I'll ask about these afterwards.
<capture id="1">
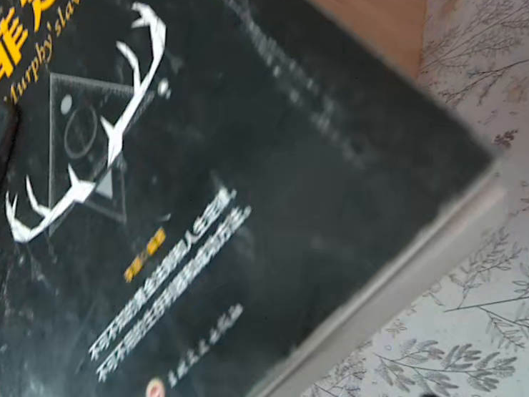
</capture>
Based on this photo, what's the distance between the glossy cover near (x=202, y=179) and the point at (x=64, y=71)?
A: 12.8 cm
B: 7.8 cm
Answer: B
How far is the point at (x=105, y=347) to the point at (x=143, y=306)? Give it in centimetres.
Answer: 1.7 cm
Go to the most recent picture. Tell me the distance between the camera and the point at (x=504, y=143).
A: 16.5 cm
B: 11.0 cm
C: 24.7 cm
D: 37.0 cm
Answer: D
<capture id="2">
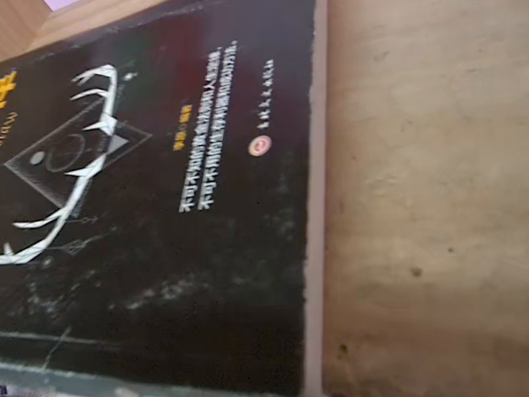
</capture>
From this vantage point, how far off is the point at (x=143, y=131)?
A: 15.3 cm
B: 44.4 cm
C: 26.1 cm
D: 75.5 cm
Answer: A
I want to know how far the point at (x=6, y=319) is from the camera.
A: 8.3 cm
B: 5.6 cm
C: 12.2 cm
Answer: C
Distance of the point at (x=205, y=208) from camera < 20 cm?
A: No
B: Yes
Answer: B
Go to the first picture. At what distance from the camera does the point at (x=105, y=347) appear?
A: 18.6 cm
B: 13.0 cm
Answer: B
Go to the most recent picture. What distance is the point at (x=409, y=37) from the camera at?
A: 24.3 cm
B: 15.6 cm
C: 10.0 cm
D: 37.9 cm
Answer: B
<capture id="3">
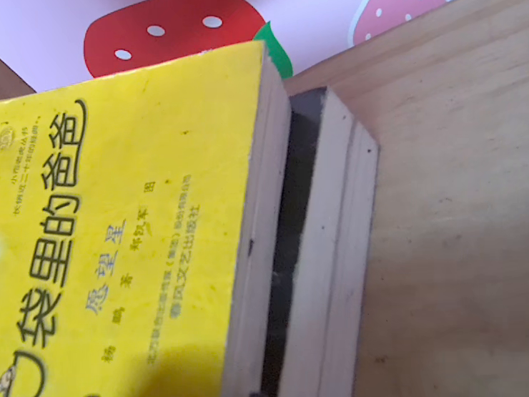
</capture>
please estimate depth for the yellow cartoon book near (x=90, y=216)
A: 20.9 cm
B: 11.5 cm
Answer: B
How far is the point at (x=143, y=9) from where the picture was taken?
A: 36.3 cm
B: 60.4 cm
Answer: A
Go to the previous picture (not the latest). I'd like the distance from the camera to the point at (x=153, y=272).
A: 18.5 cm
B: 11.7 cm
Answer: B
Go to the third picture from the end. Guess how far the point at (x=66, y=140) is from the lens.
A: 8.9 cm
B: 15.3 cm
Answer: B
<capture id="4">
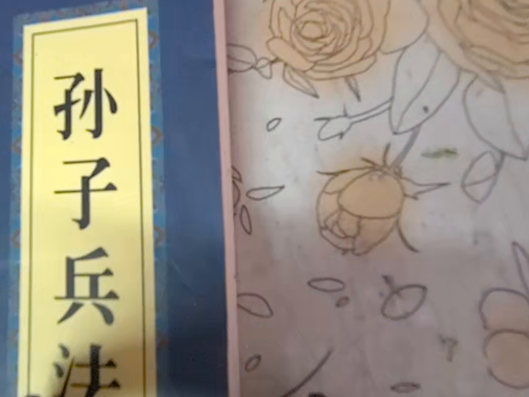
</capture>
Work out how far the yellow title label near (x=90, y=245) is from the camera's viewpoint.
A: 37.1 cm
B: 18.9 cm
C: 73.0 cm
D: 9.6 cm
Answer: D
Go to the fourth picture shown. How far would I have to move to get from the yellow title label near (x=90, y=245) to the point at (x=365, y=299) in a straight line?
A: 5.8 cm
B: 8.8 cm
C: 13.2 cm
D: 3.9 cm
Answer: A
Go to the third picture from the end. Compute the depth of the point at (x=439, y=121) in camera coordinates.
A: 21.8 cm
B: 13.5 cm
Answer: B
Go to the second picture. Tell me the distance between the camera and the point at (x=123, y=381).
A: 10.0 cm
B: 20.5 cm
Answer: A
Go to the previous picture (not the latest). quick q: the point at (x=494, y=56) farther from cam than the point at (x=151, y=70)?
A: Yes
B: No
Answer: A
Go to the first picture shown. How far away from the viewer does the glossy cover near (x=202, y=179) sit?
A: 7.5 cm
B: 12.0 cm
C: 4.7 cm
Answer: B
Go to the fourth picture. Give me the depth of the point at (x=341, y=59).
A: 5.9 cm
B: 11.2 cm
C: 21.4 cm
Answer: B
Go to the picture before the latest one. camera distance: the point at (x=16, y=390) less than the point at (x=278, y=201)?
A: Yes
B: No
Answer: A
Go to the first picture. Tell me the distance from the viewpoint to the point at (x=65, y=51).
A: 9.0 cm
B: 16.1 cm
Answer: B
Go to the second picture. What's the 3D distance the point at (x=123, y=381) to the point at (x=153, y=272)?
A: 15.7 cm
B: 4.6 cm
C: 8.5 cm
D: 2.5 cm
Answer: D
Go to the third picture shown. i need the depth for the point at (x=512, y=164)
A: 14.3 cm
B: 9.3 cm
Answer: A
